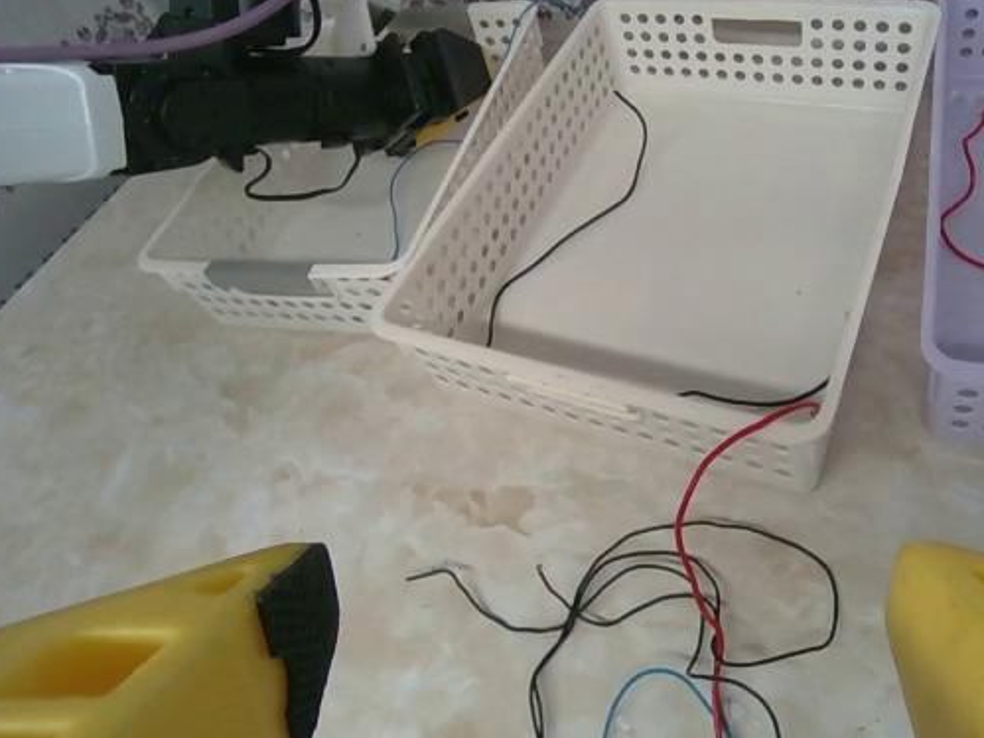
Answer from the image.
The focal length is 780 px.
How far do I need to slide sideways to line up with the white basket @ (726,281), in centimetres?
7.8 to the right

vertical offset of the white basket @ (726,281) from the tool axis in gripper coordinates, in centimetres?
13.9 down

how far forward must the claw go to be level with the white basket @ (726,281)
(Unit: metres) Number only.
0.379

